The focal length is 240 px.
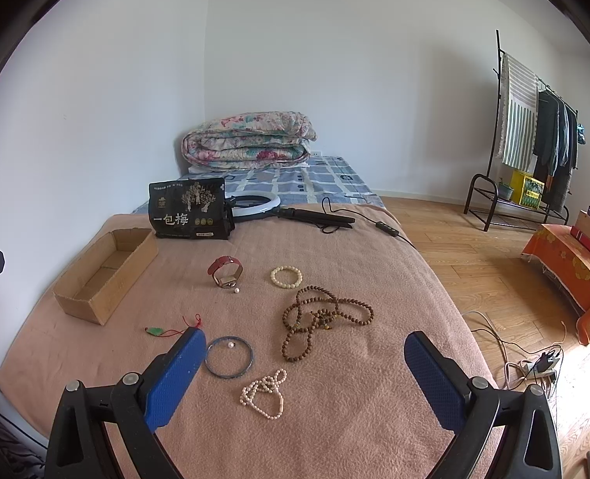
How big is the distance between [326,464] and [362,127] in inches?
73.47

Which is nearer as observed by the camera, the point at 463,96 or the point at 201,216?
the point at 201,216

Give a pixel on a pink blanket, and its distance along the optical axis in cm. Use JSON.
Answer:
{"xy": [340, 437], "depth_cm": 19.3}

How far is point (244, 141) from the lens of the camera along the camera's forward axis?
1221mm

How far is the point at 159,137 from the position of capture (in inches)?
39.55

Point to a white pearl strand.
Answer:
(264, 394)

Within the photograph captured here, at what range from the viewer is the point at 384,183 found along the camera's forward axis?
5.999ft

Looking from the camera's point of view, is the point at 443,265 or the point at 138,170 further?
the point at 443,265

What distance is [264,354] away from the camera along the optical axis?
300mm

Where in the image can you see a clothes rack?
(535, 137)

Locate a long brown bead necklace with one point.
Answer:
(321, 320)

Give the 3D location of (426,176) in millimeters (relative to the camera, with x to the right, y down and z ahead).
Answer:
(1103, -557, 1771)

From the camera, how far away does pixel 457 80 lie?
51.84 inches

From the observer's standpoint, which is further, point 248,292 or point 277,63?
point 277,63

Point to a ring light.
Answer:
(254, 203)

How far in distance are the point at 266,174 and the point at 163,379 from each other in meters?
1.173

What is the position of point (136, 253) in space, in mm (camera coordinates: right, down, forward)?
(-332, 23, 421)

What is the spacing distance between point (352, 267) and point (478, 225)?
164.9 cm

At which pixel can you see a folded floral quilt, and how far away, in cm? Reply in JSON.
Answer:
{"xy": [249, 141], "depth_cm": 122.0}

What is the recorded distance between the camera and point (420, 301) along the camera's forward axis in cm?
38.0

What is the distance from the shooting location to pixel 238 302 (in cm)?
38.7

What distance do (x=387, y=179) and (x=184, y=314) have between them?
1837mm

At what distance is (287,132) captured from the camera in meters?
1.169
